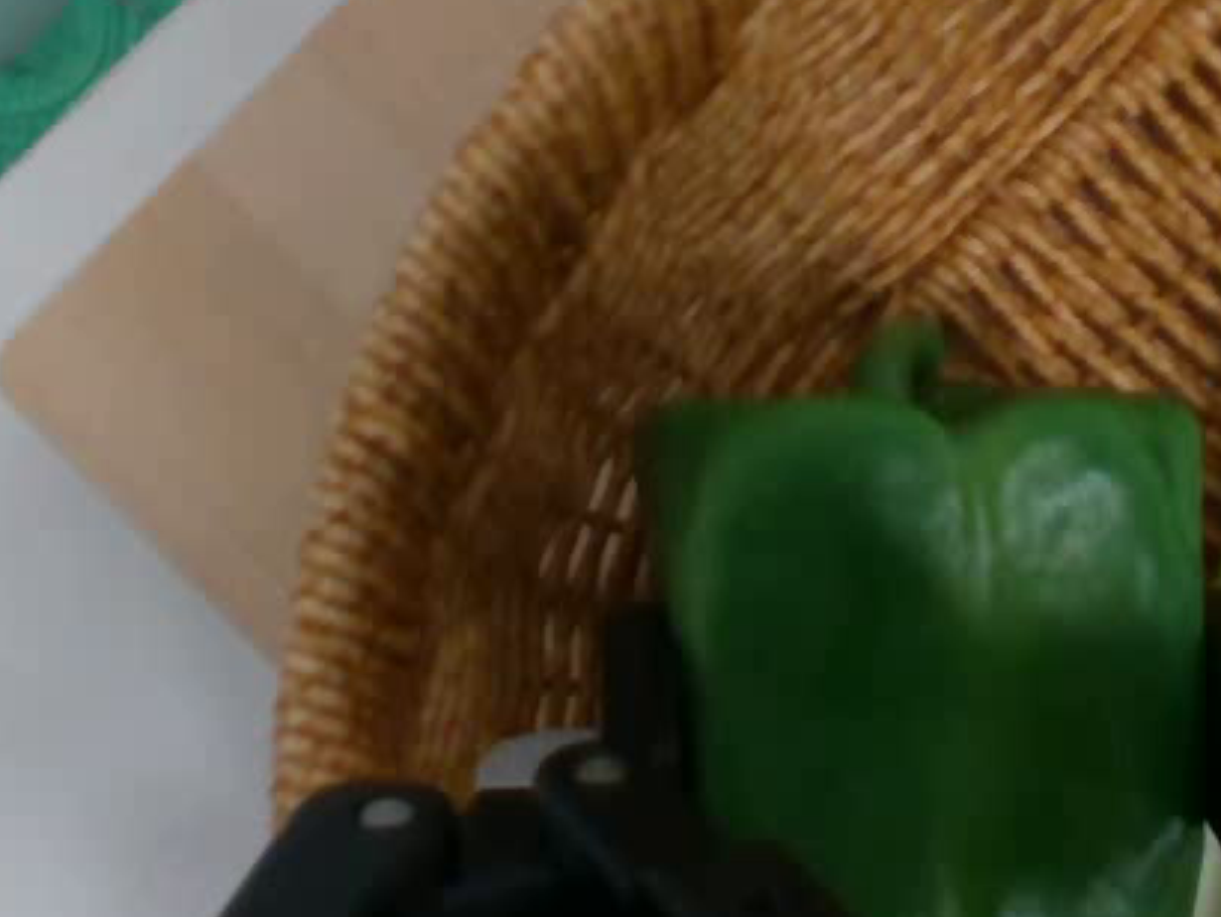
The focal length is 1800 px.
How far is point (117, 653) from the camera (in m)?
0.282
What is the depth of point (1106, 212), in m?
0.254
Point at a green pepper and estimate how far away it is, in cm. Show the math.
Location: (936, 585)
Endpoints: (683, 648), (1198, 640)
Apparent size = sqrt((1198 - 683)^2 + (648 - 640)^2) = 515 px
Actual size: about 5.1 cm
Distance = focal length * actual size / apparent size = 1800 * 5.1 / 515 = 17.8 cm
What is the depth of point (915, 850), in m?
0.177
